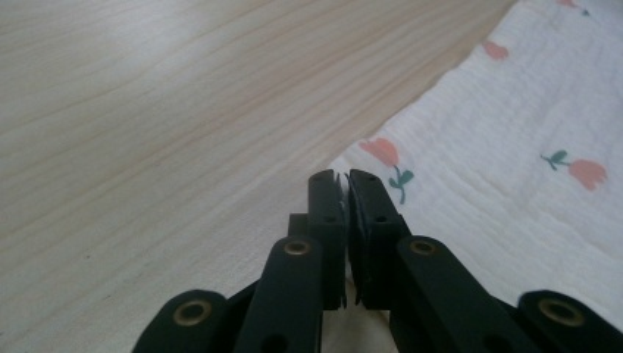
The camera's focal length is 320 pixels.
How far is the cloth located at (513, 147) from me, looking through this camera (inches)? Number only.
5.7

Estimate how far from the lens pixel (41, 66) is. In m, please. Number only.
0.127

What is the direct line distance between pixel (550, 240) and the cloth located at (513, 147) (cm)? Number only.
4.3

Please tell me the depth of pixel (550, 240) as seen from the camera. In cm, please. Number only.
12.4

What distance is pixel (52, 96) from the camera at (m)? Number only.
0.121

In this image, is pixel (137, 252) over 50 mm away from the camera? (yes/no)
Yes.

